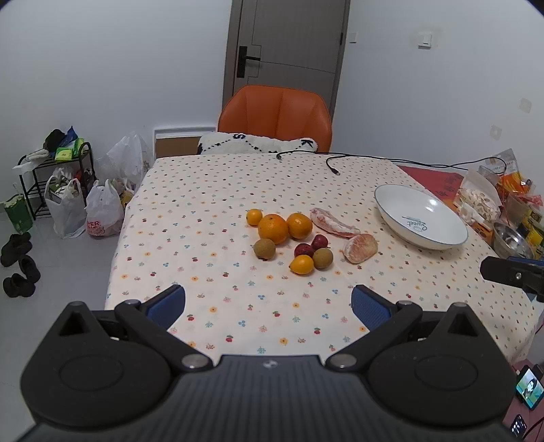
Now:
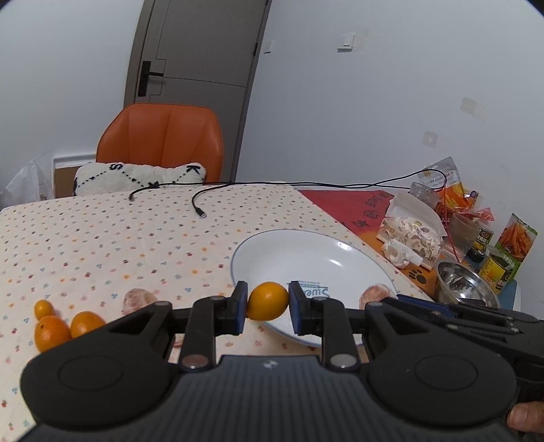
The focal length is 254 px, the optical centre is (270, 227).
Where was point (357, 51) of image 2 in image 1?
[433, 49]
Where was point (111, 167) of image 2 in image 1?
[234, 136]
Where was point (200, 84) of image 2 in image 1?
[294, 69]
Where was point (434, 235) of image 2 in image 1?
[493, 204]
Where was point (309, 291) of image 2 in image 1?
[415, 222]
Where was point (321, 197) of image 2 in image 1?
[412, 172]
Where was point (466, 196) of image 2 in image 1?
[523, 183]
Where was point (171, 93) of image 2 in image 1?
[267, 76]
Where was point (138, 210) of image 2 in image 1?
[289, 166]
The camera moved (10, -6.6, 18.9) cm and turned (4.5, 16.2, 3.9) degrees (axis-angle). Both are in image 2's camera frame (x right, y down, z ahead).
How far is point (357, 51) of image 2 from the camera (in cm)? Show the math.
In image 1: (433, 49)
Lens distortion: too large to triangulate
Depth by eye ≈ 89.1 cm
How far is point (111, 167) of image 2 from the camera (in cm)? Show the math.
In image 1: (234, 136)
Lens distortion: too large to triangulate
Depth by eye ≈ 69.6 cm
